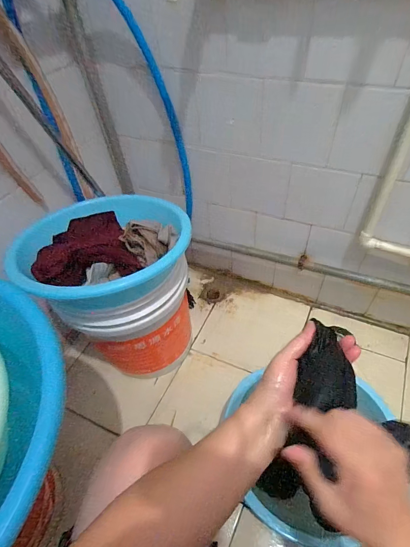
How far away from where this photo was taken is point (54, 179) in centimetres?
75.9

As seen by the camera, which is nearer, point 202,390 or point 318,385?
point 318,385

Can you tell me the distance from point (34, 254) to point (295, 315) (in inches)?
28.81

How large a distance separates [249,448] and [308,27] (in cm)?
62.5

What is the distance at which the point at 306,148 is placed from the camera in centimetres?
63.7

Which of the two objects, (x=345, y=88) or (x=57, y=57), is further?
(x=57, y=57)

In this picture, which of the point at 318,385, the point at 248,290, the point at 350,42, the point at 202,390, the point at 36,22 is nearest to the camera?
the point at 318,385

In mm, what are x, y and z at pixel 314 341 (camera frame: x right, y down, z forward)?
(129, 80, 324)

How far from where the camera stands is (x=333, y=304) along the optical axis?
91.3 centimetres

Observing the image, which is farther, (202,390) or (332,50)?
(202,390)

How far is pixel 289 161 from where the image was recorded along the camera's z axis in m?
0.669

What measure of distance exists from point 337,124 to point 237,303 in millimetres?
577

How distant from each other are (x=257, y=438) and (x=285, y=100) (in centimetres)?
60.4

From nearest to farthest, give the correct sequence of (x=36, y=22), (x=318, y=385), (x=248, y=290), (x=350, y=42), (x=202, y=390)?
1. (x=318, y=385)
2. (x=350, y=42)
3. (x=36, y=22)
4. (x=202, y=390)
5. (x=248, y=290)

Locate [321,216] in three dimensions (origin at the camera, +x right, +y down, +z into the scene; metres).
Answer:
(0.292, -0.137, 0.728)

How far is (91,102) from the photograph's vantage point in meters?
0.786

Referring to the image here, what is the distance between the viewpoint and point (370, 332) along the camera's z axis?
848 millimetres

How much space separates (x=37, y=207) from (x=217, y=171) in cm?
45.4

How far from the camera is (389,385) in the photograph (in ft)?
2.447

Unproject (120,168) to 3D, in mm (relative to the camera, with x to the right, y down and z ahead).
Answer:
(-236, -287, 881)

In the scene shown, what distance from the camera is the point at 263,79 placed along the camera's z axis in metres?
0.598

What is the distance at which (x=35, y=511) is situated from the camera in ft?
1.780

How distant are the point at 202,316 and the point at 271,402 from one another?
658 millimetres
